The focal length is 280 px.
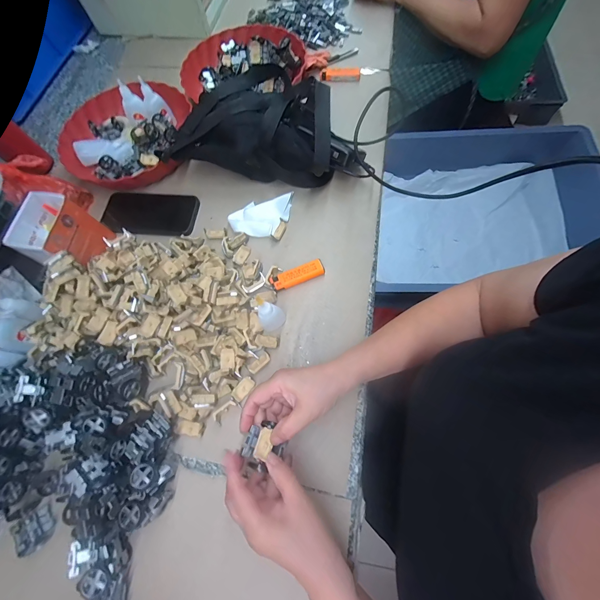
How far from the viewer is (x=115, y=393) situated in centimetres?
36.5

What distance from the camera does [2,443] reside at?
1.113 feet

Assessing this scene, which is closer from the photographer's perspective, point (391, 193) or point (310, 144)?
point (310, 144)

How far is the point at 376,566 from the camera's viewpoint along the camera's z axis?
423 millimetres

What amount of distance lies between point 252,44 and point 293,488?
27.86 inches

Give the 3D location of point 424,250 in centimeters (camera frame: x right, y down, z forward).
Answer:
(31.3, -12.5, 71.4)

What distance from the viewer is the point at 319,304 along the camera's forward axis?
0.41 m

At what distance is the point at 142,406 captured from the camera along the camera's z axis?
0.36m

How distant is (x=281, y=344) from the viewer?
1.292 feet

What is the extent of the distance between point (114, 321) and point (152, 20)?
2.518ft

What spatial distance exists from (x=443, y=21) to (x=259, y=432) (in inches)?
33.95

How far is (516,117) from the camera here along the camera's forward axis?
1368mm

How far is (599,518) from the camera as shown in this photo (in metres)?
0.13

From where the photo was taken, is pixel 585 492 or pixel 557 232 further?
pixel 557 232

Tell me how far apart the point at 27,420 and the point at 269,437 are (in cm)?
28.6

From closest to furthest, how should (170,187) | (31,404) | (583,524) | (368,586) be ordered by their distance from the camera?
(583,524) → (31,404) → (368,586) → (170,187)

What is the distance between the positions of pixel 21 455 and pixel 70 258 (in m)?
0.25

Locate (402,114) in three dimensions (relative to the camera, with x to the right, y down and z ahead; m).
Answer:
(0.279, -0.502, 0.770)

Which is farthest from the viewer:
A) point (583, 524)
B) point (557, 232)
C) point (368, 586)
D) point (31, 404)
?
point (557, 232)

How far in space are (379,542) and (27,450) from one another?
514 mm

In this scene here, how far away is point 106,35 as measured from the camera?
0.73 metres

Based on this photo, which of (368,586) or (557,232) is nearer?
(368,586)

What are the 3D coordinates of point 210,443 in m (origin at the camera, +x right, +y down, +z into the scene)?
(-0.117, 0.188, 0.371)
